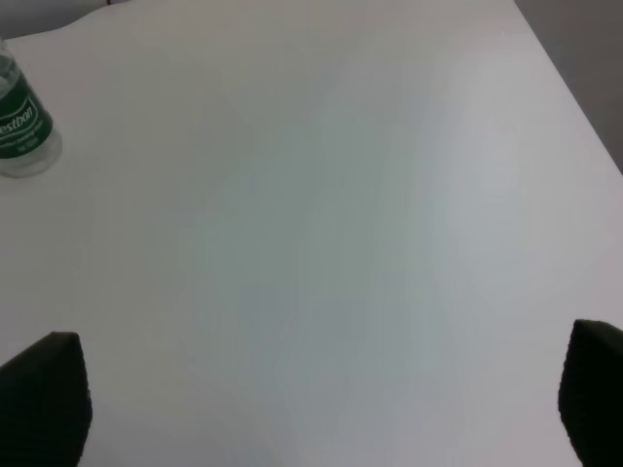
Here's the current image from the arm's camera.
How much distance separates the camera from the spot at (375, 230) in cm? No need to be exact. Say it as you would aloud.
forty centimetres

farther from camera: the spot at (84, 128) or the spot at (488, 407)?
the spot at (84, 128)

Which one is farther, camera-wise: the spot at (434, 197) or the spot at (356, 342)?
the spot at (434, 197)

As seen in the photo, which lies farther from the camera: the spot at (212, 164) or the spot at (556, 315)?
the spot at (212, 164)

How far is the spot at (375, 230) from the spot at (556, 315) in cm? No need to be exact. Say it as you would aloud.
twelve centimetres

